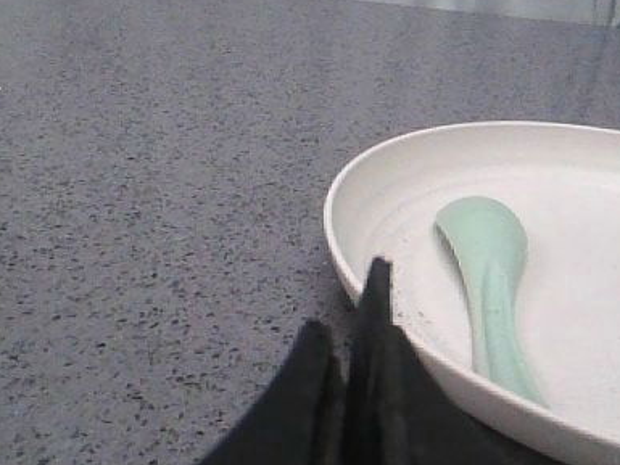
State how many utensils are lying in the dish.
One
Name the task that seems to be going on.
Possibly picking up or placing a utensil
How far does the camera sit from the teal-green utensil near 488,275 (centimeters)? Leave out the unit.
28
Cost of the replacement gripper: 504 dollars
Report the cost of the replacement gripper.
504 dollars
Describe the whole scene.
A shallow off-white round dish sits on a dark grey speckled surface, partly cut off by the right edge of the view. A pale green, spoon-like utensil lies inside it. Dark, blurry gripper fingers reach in from the bottom of the view.
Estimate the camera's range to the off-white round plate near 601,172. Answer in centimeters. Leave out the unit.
36
